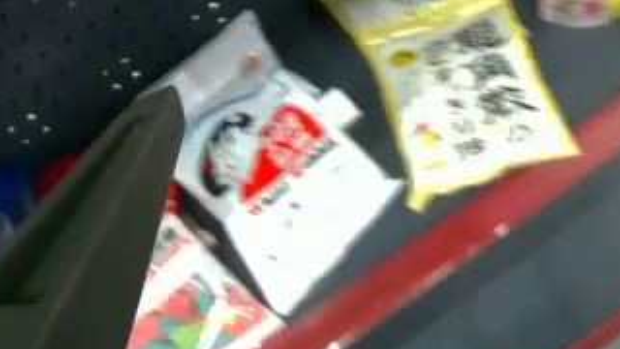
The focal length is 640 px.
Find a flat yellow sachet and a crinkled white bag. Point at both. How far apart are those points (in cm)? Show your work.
Flat yellow sachet: at (473, 90), depth ≈ 52.3 cm
Crinkled white bag: at (281, 159), depth ≈ 50.9 cm
Offset across the image ≈ 16.4 cm
Depth offset = 52.3 - 50.9 = 1.4 cm
Total distance = √(offset across the image² + depth offset²) = √(16.4² + 1.4²) = 16.5 cm
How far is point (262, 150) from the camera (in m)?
0.513
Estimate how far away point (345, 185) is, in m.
0.502
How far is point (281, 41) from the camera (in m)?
0.631
